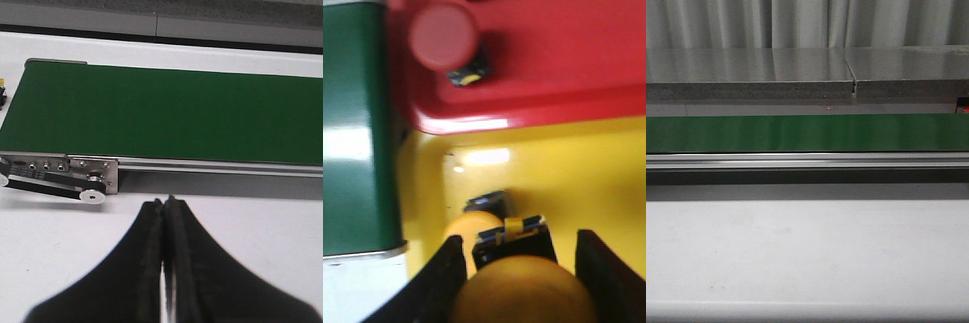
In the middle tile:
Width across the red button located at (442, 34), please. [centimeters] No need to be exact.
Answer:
4 centimeters
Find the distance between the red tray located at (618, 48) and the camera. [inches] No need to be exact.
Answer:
11 inches
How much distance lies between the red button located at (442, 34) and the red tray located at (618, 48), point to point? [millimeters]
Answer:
130 millimeters
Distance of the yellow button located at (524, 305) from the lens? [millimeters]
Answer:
86 millimeters
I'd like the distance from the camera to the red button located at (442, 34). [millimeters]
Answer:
210 millimeters
